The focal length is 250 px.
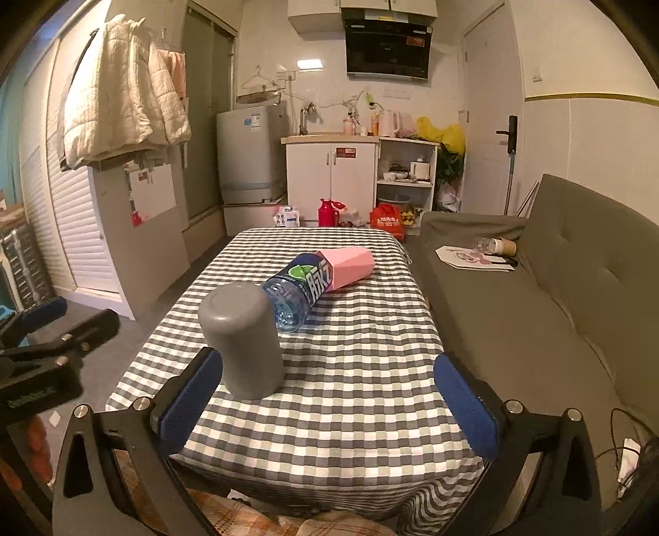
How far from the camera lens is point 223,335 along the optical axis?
185 millimetres

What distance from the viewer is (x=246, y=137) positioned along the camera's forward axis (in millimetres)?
1666

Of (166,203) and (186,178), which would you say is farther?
(186,178)

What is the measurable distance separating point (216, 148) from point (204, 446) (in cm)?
221.1

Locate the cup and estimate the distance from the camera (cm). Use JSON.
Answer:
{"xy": [243, 339], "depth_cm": 19.1}

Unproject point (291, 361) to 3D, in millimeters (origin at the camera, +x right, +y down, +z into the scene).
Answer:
(-43, 96, 274)

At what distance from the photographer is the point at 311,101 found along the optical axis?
1911mm

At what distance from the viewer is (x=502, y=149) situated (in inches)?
47.90

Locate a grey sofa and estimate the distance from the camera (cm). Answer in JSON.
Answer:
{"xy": [535, 313], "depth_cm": 63.4}

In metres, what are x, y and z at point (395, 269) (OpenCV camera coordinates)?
(0.122, -0.015, 0.460)

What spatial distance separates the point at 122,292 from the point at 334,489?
1333 millimetres

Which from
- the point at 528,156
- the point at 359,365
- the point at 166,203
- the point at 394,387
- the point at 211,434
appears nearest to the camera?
the point at 211,434

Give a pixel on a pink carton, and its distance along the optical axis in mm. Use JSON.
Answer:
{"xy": [350, 266], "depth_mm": 381}

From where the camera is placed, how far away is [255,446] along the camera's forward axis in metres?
0.180

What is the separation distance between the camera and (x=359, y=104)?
1.885 metres

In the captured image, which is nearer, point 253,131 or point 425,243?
point 425,243

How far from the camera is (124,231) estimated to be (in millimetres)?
947

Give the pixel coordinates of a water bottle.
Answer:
(298, 290)

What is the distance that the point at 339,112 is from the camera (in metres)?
1.945

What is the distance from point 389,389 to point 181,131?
1.322 metres

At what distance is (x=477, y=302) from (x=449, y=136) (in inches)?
66.79
